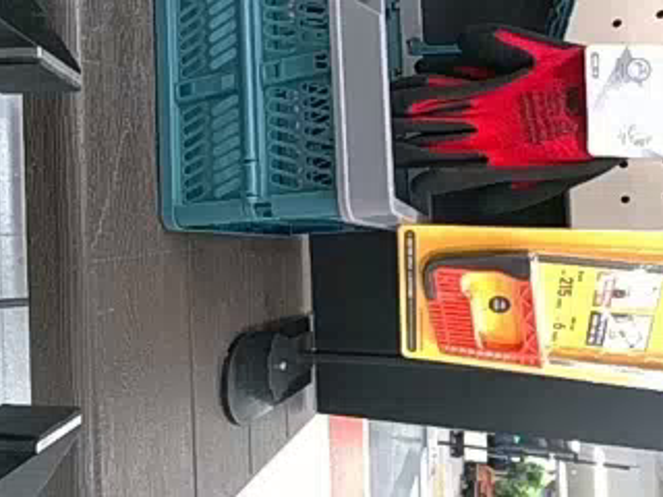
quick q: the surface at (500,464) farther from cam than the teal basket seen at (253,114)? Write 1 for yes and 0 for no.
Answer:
1
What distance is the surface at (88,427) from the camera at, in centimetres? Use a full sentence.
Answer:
The estimated depth of the surface at (88,427) from the camera is 21.4 centimetres.
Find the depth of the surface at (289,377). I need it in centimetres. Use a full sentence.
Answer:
The range from the camera to the surface at (289,377) is 43.5 centimetres.
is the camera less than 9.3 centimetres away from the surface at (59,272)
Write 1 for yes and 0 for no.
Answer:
0
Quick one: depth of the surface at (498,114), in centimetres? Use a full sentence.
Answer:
From the viewpoint of this photo, the surface at (498,114) is 30.4 centimetres away.
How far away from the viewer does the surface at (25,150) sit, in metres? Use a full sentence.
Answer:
The surface at (25,150) is at a depth of 0.213 metres.
